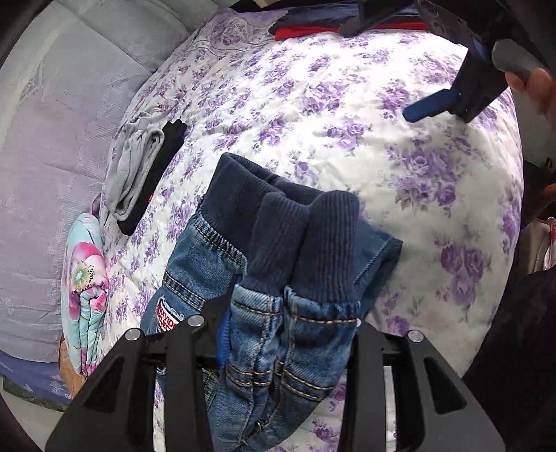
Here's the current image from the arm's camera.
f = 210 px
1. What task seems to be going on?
folding clothes
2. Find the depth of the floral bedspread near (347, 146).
About 18.8 cm from the camera.
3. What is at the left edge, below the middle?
a teal and pink floral fabric item
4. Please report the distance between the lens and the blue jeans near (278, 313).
7.5 cm or so.
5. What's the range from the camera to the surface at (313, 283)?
7.5 cm or so.
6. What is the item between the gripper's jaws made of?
It seems to be made of blue denim with ribbed knit parts.
